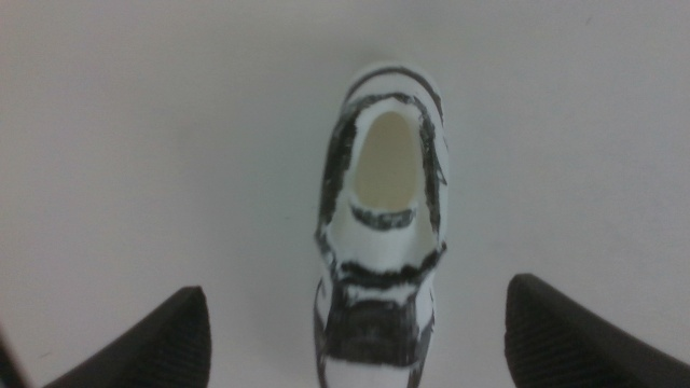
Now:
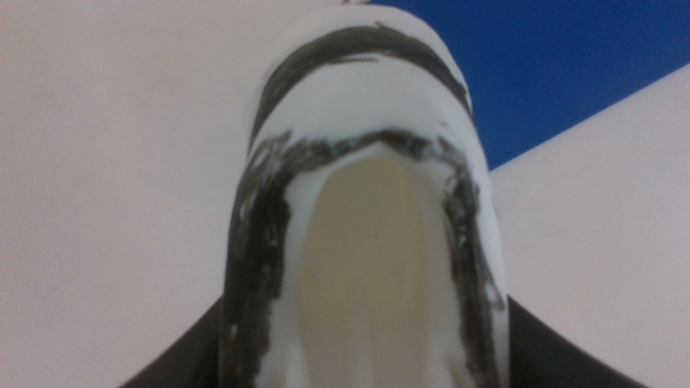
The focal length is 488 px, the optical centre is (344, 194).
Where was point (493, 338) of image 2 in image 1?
on the gripper
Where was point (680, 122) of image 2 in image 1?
out of view
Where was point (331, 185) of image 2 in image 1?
moved
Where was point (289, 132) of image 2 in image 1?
moved
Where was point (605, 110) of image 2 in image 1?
out of view
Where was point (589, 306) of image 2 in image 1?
out of view
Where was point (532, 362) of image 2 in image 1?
on the gripper
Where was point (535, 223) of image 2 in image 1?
out of view
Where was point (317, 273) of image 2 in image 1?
moved
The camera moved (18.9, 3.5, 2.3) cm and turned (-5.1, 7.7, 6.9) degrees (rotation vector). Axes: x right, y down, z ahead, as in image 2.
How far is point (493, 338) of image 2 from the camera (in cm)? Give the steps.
Same point in image 1: it moves with the camera, so can't triangulate
Depth ≈ 9.7 cm
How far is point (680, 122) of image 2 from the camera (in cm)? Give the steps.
Same point in image 1: out of view, so can't triangulate
Depth ≈ 24.0 cm
